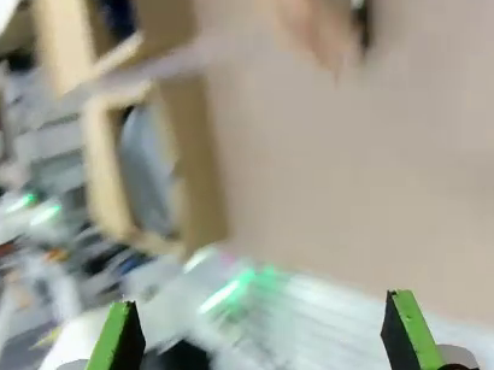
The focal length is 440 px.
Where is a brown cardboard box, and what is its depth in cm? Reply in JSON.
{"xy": [177, 101], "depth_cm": 56.6}
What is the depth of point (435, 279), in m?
0.386
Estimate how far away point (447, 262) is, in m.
0.370
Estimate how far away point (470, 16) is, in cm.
28.5
